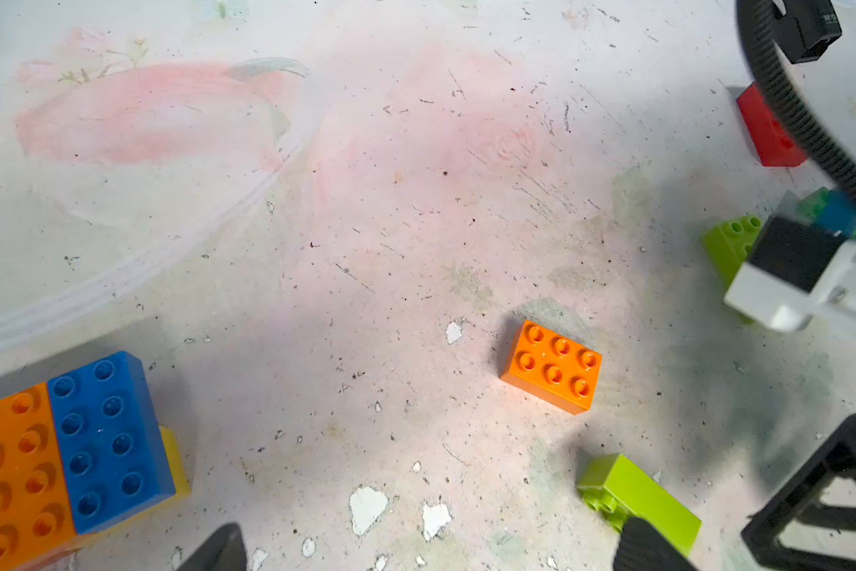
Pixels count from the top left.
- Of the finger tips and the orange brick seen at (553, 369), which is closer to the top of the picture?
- the orange brick seen at (553, 369)
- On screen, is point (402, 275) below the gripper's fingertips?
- no
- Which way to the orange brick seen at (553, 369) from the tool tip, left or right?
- right
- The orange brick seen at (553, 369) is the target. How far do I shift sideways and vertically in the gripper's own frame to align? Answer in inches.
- right: 2.6 inches, then down: 2.8 inches
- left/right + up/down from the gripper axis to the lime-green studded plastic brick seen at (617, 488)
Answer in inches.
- right: 3.6 inches, then down: 4.2 inches
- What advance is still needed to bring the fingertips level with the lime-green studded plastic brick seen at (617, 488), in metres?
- about 0.093 metres
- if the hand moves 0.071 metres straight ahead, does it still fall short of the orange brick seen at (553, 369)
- yes
